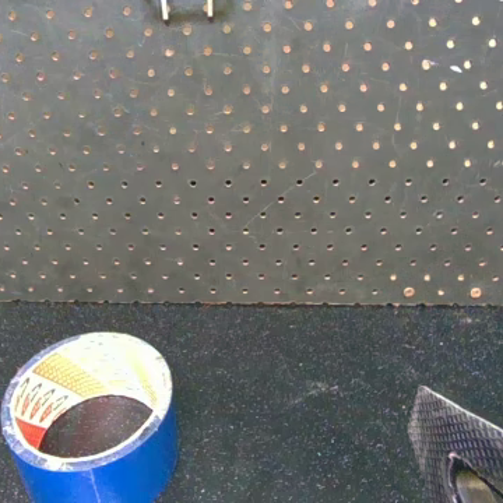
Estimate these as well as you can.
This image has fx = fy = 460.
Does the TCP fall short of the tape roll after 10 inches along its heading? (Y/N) N.
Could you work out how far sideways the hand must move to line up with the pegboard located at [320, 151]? 3.1 inches right.
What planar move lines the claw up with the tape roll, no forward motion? 3.0 inches left, 5.9 inches down.
